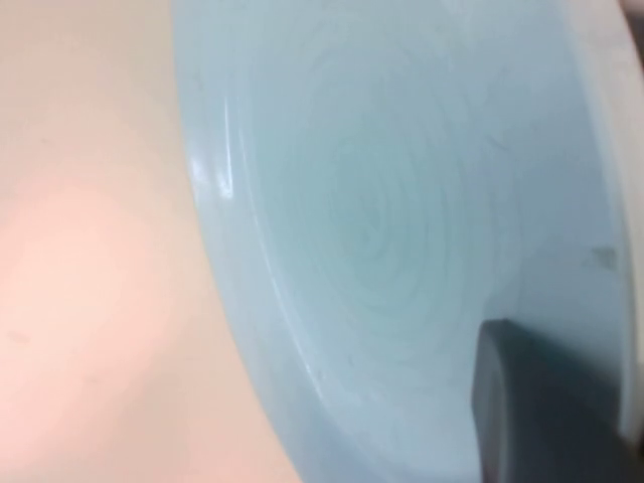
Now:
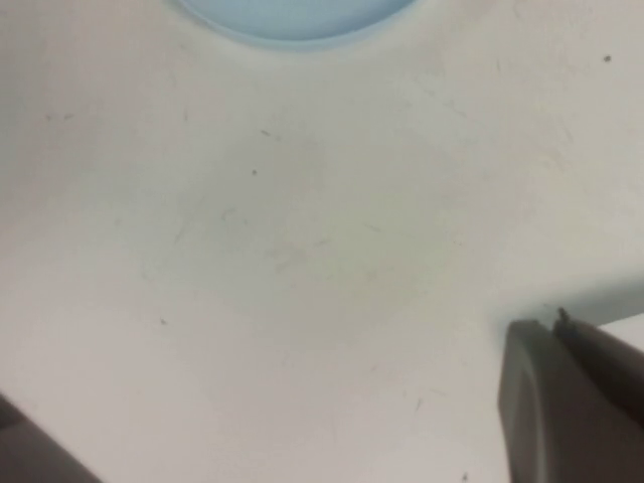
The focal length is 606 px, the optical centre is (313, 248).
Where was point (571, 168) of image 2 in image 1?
out of view
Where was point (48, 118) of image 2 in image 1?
out of view
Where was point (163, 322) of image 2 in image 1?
out of view
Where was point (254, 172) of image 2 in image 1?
out of view
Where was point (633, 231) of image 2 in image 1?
out of view
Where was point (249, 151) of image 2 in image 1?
out of view
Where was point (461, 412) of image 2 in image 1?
out of view
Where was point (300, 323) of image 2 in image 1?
out of view
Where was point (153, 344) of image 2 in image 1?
out of view
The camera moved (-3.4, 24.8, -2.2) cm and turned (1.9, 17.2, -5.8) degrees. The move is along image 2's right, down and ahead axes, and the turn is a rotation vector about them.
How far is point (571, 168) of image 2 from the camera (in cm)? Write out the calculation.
Match in image 1: out of view, so can't triangulate
Depth ≈ 31.9 cm
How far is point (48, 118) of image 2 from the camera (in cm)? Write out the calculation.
Match in image 1: out of view, so can't triangulate
Depth ≈ 36.9 cm
